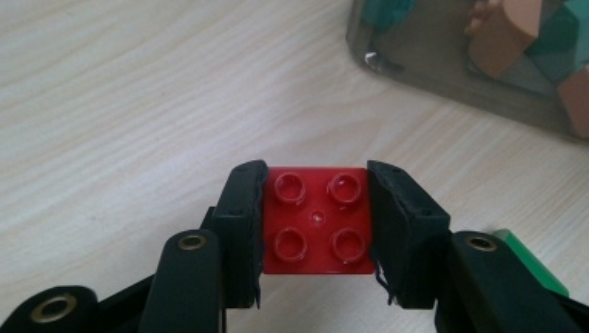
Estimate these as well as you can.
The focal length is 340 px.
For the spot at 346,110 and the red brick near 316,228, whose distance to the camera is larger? The more distant is the spot at 346,110.
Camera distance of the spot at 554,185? The spot at 554,185 sits about 17.6 cm away.
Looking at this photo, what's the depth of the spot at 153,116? The camera is 17.3 cm from the spot at 153,116.
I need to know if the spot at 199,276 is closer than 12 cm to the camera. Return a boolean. True
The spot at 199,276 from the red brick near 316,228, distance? My estimate is 4.6 cm.
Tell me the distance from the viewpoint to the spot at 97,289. Approximately 13.8 cm.
